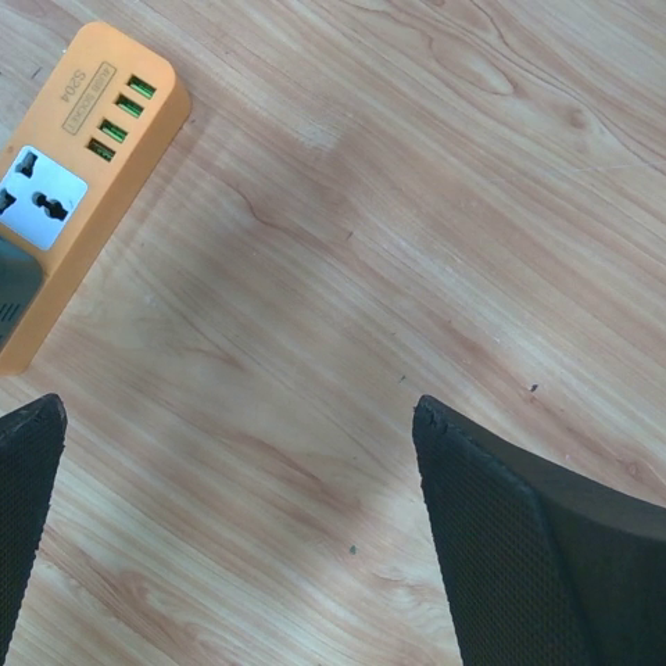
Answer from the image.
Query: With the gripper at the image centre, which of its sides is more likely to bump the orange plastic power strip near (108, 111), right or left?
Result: left
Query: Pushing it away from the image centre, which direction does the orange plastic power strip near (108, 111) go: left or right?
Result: left
